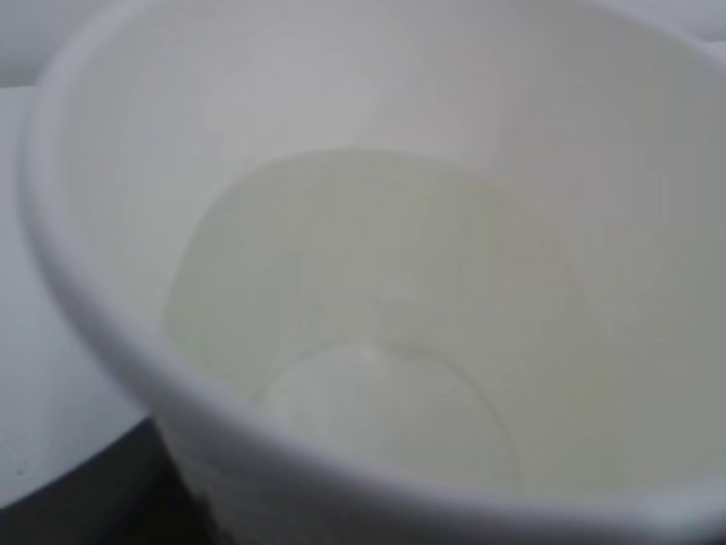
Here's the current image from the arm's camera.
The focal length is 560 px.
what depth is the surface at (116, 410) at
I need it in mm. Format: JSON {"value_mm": 158}
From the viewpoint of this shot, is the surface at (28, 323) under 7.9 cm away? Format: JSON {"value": false}
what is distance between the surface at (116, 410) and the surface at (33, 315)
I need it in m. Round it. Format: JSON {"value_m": 0.05}
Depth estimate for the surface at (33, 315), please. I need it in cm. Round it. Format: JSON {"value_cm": 18}
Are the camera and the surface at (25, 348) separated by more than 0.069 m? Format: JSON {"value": true}
